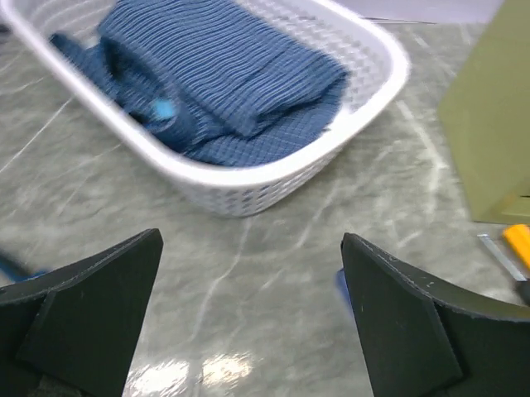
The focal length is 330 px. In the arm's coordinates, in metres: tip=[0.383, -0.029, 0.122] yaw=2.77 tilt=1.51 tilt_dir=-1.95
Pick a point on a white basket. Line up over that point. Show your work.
White basket: pixel (245, 188)
Where the gripper would land: (249, 310)
Offset right in the image ≈ -0.005 m
Offset up in the image ≈ 0.049 m
Image right, in the arm's axes = (cos(yaw), sin(yaw)) = (cos(2.77), sin(2.77)) = (-0.932, 0.363)
Image up, in the arm's axes = (-sin(yaw), cos(yaw)) = (-0.363, -0.932)
Move = offset right × image right + offset up × image up = -0.005 × (-0.932, 0.363) + 0.049 × (-0.363, -0.932) = (-0.013, -0.047) m
Goal = tip + move = (0.383, -0.029) + (-0.013, -0.047) = (0.370, -0.076) m
Length of the move = √((-0.013)² + (-0.047)²) = 0.049 m
Lined up before moving (within 0.02 m)? 0.049 ≥ 0.02, so no
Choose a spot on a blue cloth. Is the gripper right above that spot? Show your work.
Blue cloth: pixel (221, 86)
Where the gripper would land: (249, 310)
Offset right in the image ≈ -0.034 m
Offset up in the image ≈ 0.190 m
Image right, in the arm's axes = (cos(yaw), sin(yaw)) = (cos(2.77), sin(2.77)) = (-0.932, 0.363)
Image up, in the arm's axes = (-sin(yaw), cos(yaw)) = (-0.363, -0.932)
Move = offset right × image right + offset up × image up = -0.034 × (-0.932, 0.363) + 0.190 × (-0.363, -0.932) = (-0.037, -0.189) m
Goal = tip + move = (0.383, -0.029) + (-0.037, -0.189) = (0.346, -0.218) m
Length of the move = √((-0.037)² + (-0.189)²) = 0.193 m
Lined up (within 0.02 m)? 0.193 ≥ 0.02, so no
